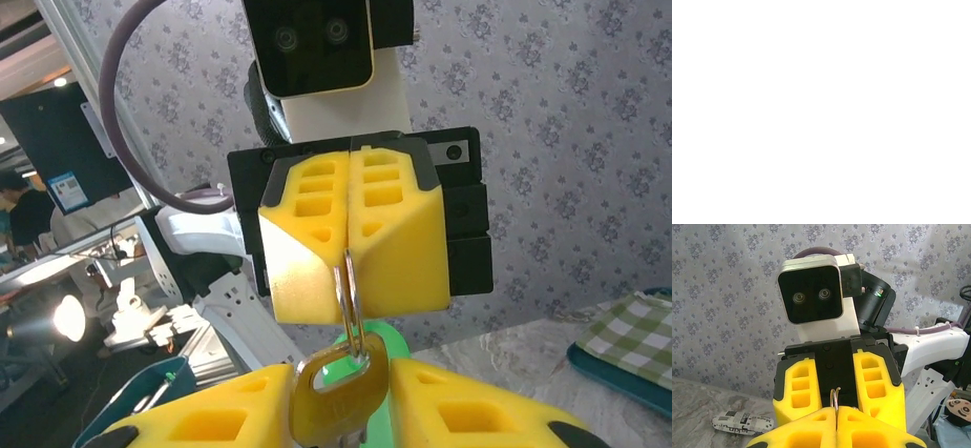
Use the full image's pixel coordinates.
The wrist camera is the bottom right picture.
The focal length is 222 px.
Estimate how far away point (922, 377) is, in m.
0.470
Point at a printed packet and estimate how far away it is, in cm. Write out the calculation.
Location: (743, 422)
Edges: (742, 434), (745, 412)
Size in the image = √((745 − 742)² + (434 − 412)²) = 22 px
Actual size ≈ 5.7 cm
Depth = focal length × actual size / size in the image = 222 × 5.7 / 22 = 57.5 cm
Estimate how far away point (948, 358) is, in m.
0.406
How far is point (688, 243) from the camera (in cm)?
67.4
